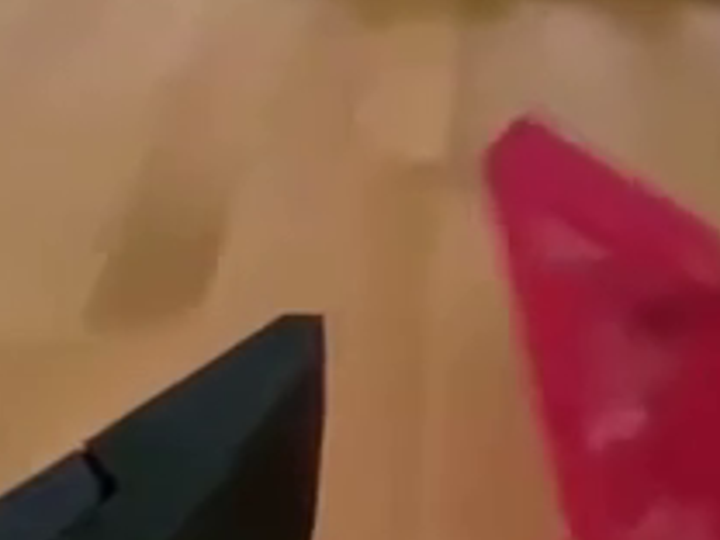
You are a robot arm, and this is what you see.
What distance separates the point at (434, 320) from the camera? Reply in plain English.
About 48.2 cm.
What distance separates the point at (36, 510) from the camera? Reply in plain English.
About 7.0 cm.
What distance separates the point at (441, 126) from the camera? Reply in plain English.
About 56.5 cm.
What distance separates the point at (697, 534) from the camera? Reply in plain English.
About 40.9 cm.
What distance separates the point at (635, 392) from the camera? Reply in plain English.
About 44.9 cm.
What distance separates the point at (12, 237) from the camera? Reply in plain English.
About 50.4 cm.
